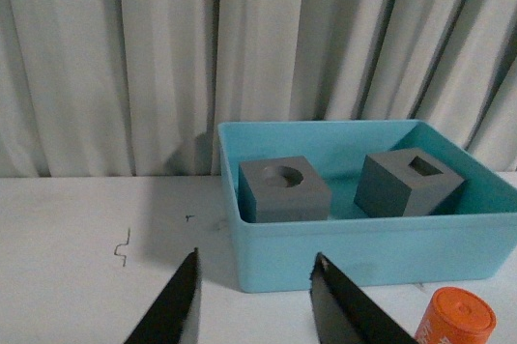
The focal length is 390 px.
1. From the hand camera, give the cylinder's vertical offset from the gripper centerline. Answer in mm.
down by 178 millimeters
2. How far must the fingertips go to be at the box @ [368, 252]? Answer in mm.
341 millimeters
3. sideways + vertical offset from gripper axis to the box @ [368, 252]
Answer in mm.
right by 153 millimeters / down by 201 millimeters
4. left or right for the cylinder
right
